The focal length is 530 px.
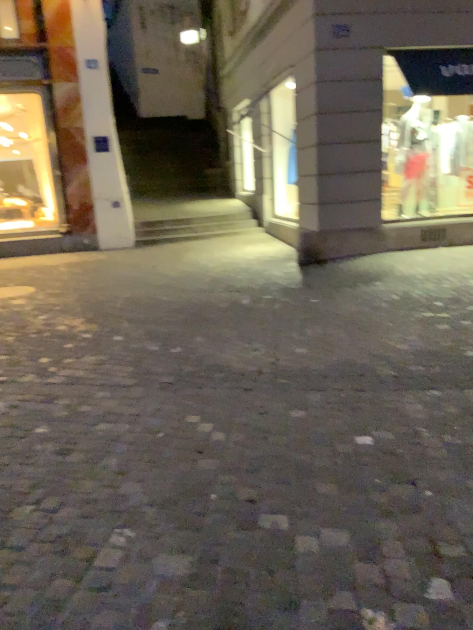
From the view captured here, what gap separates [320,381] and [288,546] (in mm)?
1562

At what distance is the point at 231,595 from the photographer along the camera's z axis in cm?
162

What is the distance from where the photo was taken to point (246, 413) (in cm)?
291

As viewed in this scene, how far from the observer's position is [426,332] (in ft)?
13.4

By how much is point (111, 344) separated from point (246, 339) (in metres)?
1.09

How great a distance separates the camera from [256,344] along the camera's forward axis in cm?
406

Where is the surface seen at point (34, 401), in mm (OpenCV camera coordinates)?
(-1223, 567, 3211)

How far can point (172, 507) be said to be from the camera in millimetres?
2072

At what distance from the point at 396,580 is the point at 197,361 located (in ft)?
7.56

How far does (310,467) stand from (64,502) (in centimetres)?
105

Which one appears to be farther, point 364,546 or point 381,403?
point 381,403

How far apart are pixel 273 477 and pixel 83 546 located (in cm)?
81

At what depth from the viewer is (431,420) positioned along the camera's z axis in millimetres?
2697

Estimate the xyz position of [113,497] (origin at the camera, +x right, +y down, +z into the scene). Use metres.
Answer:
(-0.50, 0.77, 2.16)

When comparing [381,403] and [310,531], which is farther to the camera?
[381,403]

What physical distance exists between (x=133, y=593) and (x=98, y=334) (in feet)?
10.0

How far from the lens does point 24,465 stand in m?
2.47

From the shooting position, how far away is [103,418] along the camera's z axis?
9.61 ft

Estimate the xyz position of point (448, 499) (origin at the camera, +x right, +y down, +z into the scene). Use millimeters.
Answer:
(825, 743, 2045)

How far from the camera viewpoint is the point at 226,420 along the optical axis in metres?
2.83
